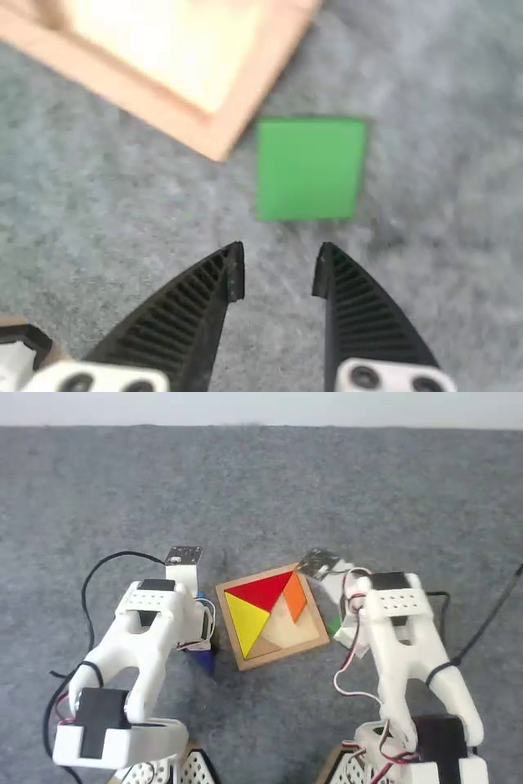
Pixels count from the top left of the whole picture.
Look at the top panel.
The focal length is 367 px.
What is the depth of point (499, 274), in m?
0.155
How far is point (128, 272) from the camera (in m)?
0.156
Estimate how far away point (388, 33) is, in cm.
11.6
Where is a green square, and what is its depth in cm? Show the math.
Location: (310, 166)
Edge pixels: (258, 168), (363, 168)
Size in the image = 363 - 258 = 105 px
Actual size ≈ 3.7 cm
Depth = focal length × actual size / size in the image = 367 × 3.7 / 105 = 12.9 cm
